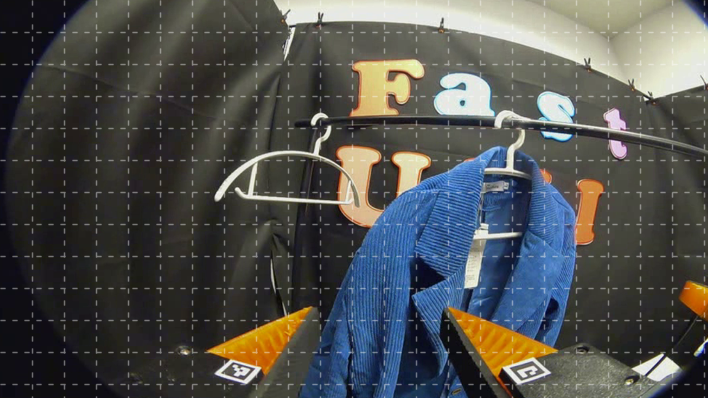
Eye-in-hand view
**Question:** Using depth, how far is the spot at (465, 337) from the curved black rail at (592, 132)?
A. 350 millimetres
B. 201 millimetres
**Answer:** A

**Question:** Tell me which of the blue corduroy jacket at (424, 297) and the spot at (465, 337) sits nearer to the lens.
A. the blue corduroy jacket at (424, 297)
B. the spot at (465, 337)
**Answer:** B

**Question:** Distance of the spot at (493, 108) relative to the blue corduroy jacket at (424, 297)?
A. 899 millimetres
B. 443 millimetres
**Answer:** A

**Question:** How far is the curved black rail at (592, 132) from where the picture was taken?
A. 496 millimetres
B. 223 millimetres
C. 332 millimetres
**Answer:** B

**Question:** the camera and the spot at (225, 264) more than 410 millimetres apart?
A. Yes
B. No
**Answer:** A

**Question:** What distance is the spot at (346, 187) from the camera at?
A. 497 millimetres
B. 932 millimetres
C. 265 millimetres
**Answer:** B

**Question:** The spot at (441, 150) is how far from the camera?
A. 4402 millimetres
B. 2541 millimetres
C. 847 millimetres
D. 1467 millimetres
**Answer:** C

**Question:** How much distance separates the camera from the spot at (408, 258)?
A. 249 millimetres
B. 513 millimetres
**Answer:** A

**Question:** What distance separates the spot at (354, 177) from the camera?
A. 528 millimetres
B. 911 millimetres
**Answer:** B

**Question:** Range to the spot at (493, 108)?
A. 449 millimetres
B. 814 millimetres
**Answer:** B

